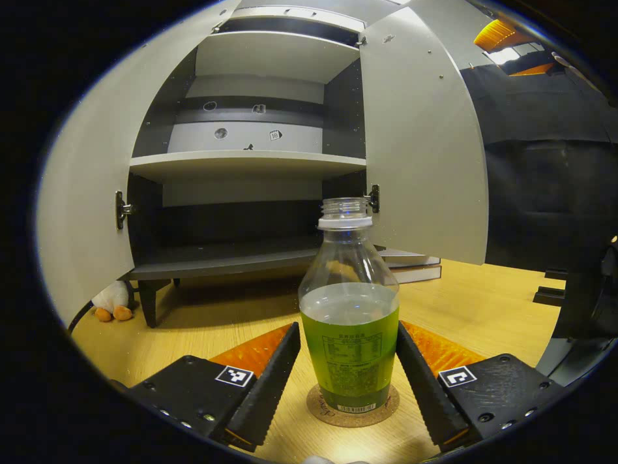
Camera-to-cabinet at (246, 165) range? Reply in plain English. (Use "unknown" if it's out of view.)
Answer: The range from the camera to the cabinet at (246, 165) is 13.8 inches.
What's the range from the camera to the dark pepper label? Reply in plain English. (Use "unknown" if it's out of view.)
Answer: unknown
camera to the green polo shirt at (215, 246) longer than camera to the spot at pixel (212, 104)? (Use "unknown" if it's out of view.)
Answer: unknown
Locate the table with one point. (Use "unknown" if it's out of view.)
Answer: (493, 303)
